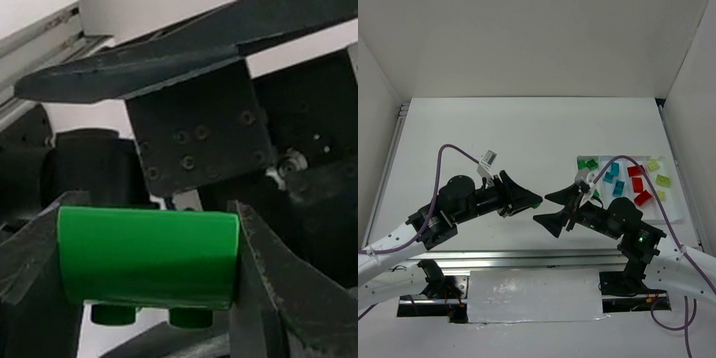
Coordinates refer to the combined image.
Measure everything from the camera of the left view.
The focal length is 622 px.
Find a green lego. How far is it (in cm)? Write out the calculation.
Location: (149, 256)
Edges: (145, 307), (149, 210)
Apparent size = sqrt((149 - 145)**2 + (307 - 210)**2) = 97 px
True size ~ 1.8 cm
Distance from the camera = focal length * true size / apparent size = 622 * 1.8 / 97 = 11.5 cm
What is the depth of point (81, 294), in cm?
11.5
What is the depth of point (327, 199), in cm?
20.6
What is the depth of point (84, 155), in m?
0.474
